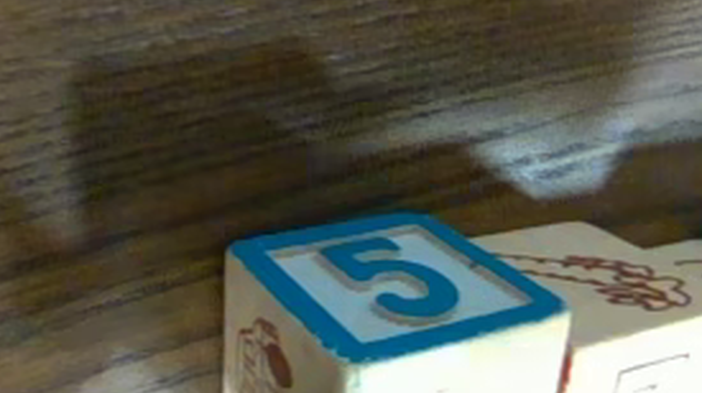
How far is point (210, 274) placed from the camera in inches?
4.11

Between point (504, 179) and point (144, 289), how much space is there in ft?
0.182

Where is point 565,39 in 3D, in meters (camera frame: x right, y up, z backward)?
(0.030, 0.022, -0.122)

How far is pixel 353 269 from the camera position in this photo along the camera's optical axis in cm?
10.0

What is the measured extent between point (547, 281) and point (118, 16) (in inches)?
2.53

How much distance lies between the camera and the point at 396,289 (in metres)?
0.096

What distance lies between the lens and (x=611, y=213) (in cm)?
14.0

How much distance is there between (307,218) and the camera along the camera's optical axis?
0.109 m

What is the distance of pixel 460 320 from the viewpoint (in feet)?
0.299

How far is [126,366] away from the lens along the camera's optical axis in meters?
0.103

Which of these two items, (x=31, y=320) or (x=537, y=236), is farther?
(x=537, y=236)

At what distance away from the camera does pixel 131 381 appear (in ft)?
0.340

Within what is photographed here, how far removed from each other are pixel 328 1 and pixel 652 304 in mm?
55

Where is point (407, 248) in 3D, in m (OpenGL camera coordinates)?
(0.007, -0.007, -0.106)

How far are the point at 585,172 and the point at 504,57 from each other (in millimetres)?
27

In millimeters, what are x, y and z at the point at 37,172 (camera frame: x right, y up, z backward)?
(-35, 3, -88)

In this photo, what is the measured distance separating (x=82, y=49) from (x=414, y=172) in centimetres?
4.9

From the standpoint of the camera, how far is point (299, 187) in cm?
10.7

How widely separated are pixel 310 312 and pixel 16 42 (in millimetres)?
42

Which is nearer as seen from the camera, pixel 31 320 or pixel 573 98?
pixel 31 320
